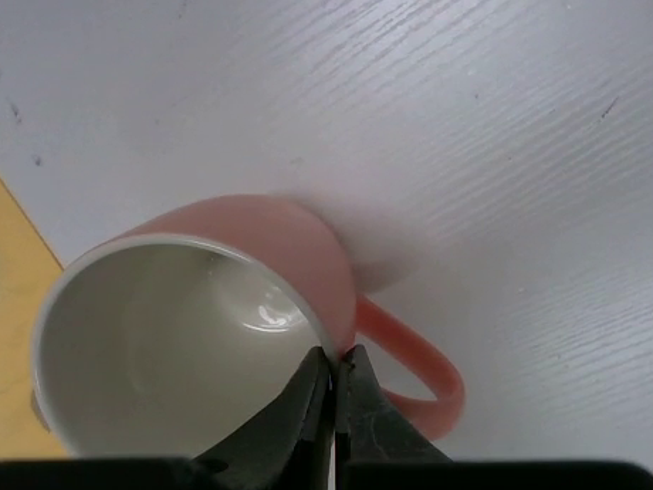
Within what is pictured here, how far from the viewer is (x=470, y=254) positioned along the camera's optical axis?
0.221 m

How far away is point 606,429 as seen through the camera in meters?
0.226

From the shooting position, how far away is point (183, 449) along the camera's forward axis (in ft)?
0.583

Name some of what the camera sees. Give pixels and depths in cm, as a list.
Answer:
- cup [186,338]: 20.3 cm

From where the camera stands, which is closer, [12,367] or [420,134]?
[420,134]

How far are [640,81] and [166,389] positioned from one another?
195 mm

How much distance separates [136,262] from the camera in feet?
0.582

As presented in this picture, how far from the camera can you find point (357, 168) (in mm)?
223

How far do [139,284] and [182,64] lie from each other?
0.095 m

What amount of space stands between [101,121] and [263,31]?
0.080 metres

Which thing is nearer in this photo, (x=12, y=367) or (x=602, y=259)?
(x=602, y=259)

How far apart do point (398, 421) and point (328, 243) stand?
0.426 feet

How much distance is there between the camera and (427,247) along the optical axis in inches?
8.82

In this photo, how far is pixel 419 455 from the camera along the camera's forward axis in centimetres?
7.6

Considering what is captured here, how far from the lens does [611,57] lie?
19.2cm

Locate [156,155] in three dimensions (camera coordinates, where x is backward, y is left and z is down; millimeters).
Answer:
(-241, 70, -37)

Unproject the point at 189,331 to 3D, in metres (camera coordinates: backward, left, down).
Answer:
(-0.205, 0.050, 0.032)

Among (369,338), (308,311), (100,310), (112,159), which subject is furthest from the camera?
(112,159)
